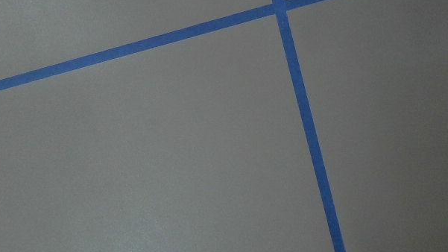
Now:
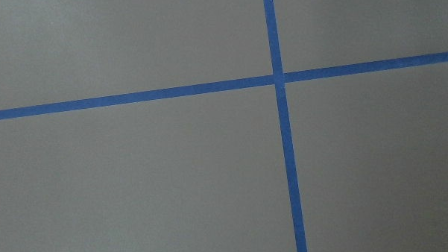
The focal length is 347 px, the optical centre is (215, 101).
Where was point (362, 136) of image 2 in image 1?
[377, 58]
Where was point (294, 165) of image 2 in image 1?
[306, 99]
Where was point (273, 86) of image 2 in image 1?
[274, 16]
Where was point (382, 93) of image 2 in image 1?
[394, 7]
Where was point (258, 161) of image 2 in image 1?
[267, 100]
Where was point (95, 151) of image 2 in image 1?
[93, 113]
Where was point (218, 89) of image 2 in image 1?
[214, 28]
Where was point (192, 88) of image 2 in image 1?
[186, 31]
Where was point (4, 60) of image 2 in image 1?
out of view
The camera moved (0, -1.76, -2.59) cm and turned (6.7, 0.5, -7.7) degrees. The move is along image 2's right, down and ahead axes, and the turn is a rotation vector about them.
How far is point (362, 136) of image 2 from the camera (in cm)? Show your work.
In image 1: (377, 58)
Lens distortion: small
Without the rotation = (377, 58) rotated by (-6.7, -0.5, 7.7) degrees = (374, 120)
Disparity in y = 120 - 136 = -16 px
Pixels from centre = 120 - 101 = 19 px
Depth = (focal length * move down - pixels from centre * move ahead) / disparity = (347 * (-1.76) - 19 * (-2.59)) / (-16) = (-610.72 - (-49.21)) / (-16) = -561.51 / (-16) = 35.1 cm
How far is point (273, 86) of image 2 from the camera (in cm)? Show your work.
In image 1: (274, 16)
Lens distortion: small
Without the rotation = (274, 16) rotated by (-6.7, -0.5, 7.7) degrees = (278, 66)
Disparity in y = 66 - 86 = -20 px
Pixels from centre = 66 - 101 = -35 px
Depth = (focal length * move down - pixels from centre * move ahead) / disparity = (347 * (-1.76) - (-35) * (-2.59)) / (-20) = (-610.72 - 90.65) / (-20) = -701.37 / (-20) = 35.1 cm
